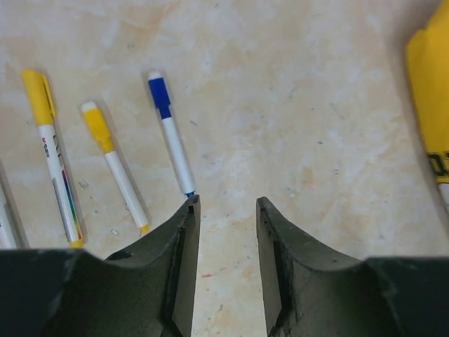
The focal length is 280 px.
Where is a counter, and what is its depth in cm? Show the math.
Pixel: (337, 105)
Edges: (5, 168), (428, 168)
Apparent size = 428 - 5 = 423 px
Real size ≈ 42.7 cm
Depth = focal length × real size / apparent size = 280 × 42.7 / 423 = 28.3 cm
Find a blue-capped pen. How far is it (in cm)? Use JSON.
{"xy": [172, 147], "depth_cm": 24.0}
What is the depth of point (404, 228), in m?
0.32
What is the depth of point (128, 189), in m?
0.23
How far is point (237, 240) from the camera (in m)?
0.26
